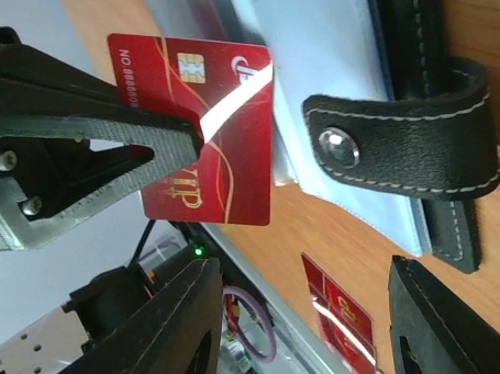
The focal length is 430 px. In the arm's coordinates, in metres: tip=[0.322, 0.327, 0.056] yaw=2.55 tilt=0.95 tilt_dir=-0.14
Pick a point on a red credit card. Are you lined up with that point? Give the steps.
Red credit card: at (208, 142)
Where the gripper would land if lowered vertically: (408, 202)
Offset right in the picture ~ -0.074 m
Offset up in the picture ~ -0.027 m (as if seen from straight overhead; perspective puts the point's pixel above the landing spot)
Picture right, in the arm's axes = (cos(yaw), sin(yaw)) = (cos(2.55), sin(2.55)) = (-0.830, 0.558)
Picture up, in the arm's axes = (-sin(yaw), cos(yaw)) = (-0.558, -0.830)
Move = offset right * picture right + offset up * picture up = -0.074 * (-0.830, 0.558) + (-0.027) * (-0.558, -0.830) = (0.076, -0.019) m
Goal = tip + move = (0.322, 0.327) + (0.076, -0.019) = (0.398, 0.308) m
Distance to move = sqrt(0.076**2 + (-0.019)**2) = 0.078 m
Lined up (within 0.02 m)? 0.078 >= 0.02, so no
